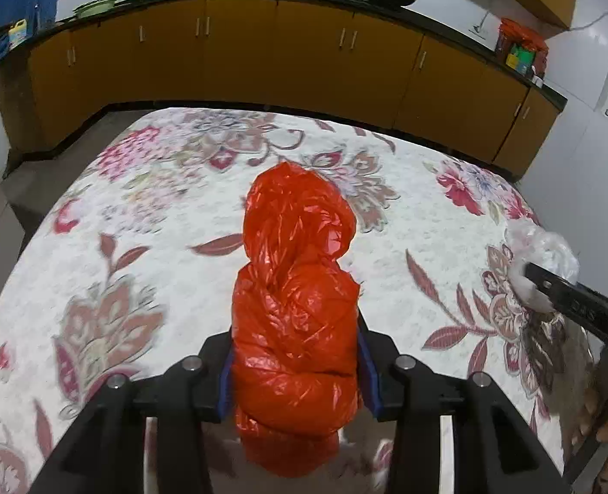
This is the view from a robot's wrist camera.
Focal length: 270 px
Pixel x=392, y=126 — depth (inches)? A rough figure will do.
55 inches

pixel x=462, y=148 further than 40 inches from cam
yes

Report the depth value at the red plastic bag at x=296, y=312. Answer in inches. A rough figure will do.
3 inches

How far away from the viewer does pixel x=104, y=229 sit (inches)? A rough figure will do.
6 inches

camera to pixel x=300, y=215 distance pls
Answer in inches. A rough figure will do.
4 inches

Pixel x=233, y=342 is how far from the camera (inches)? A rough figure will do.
3 inches

